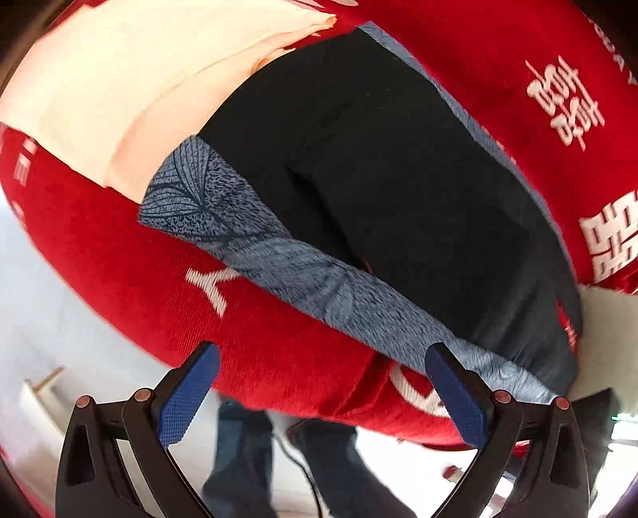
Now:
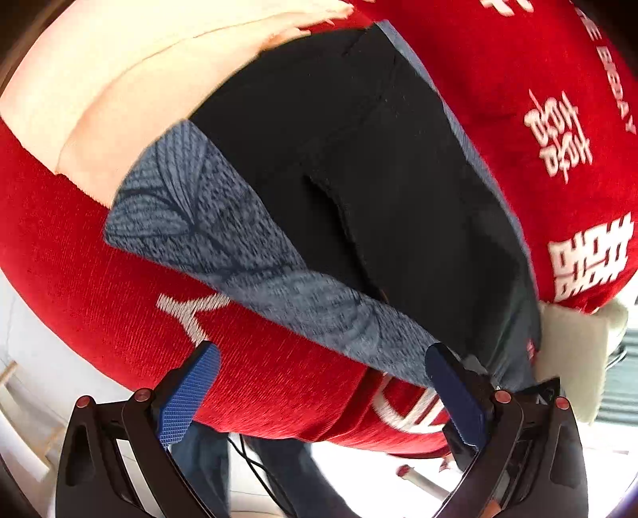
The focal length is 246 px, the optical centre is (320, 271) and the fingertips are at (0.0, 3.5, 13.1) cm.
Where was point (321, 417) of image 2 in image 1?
[336, 388]
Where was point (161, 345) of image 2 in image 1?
[189, 312]
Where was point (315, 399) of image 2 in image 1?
[327, 367]
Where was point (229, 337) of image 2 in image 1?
[244, 303]
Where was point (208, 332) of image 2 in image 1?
[226, 298]
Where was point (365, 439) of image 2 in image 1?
[390, 419]
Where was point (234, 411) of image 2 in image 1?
[253, 378]
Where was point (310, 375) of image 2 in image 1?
[319, 341]
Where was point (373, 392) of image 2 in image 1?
[388, 366]
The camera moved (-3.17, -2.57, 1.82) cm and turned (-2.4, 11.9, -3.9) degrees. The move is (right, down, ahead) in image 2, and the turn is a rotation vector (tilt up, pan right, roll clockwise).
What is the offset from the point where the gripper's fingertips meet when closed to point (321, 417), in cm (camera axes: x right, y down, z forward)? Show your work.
In image 1: (336, 388)
Lens distortion: large, but it mostly cancels out here
Corrected for the turn = (336, 388) rotated by (2.4, -11.9, 3.9) degrees = (277, 376)
Shift in x = 277 - 321 = -44 px
Pixels from centre = 277 - 320 = -43 px
Depth = (focal length * move right - pixels from centre * move ahead) / shift = (246 * (-3.17) - (-43) * 1.82) / (-44) = (-779.82 - (-78.26)) / (-44) = -701.56 / (-44) = 15.9 cm
Right of the camera ~ 0.1 cm
Down from the camera ~ 10.7 cm
Offset = (right, down, depth) - fingertips = (0.1, 10.7, 15.9) - (0.0, 3.5, 13.1) = (0.1, 7.2, 2.8) cm
Is that point where the fingertips would close? no
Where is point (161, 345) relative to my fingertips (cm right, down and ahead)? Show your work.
In image 1: (189, 312)
Lens distortion: too large to triangulate
Estimated depth ~ 11.1 cm
Right of the camera ~ -8.8 cm
Down from the camera ~ 4.1 cm
Offset = (right, down, depth) - fingertips = (-8.8, 4.1, 11.1) - (0.0, 3.5, 13.1) = (-8.8, 0.6, -2.0) cm
Is that point where the fingertips would close? no
